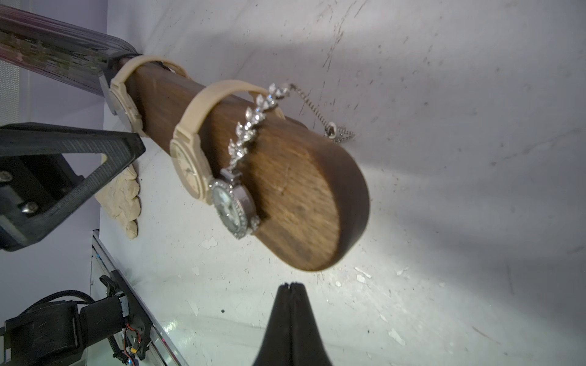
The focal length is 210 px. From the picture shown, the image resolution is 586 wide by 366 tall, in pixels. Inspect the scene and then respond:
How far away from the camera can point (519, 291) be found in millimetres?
99

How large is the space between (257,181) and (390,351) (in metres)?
0.14

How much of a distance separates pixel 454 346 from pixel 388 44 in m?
0.17

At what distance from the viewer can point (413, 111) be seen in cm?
12.4

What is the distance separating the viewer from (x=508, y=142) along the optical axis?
0.10 metres

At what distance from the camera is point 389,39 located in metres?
0.13

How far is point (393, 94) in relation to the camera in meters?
0.13

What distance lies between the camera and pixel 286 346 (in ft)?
0.20

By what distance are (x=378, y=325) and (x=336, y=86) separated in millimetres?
158

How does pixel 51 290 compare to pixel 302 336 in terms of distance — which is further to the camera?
pixel 51 290

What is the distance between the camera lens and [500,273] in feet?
0.34

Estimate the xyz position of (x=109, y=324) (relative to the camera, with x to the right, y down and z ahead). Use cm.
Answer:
(-32.2, 24.4, 36.8)

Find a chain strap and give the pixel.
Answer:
[233,209]

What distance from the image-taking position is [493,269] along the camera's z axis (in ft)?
0.34

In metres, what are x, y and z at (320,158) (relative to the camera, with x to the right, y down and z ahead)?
(0.010, -0.006, 0.065)

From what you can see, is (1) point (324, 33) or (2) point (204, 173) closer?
(2) point (204, 173)

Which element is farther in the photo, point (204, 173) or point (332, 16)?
point (332, 16)

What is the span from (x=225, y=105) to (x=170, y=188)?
265mm
